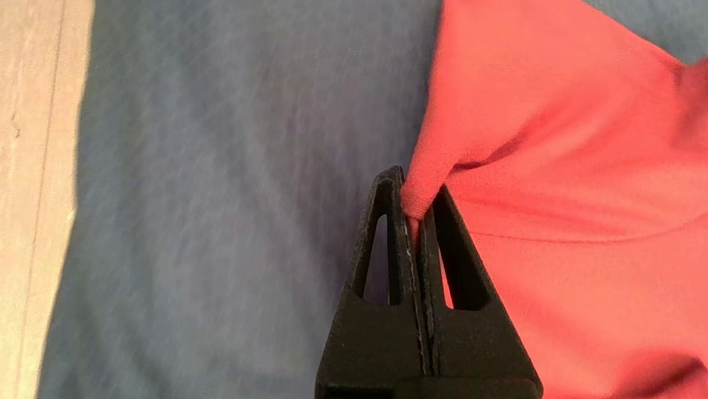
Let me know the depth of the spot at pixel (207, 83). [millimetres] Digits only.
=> 186
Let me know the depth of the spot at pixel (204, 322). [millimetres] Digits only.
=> 182
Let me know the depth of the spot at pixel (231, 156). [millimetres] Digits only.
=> 186
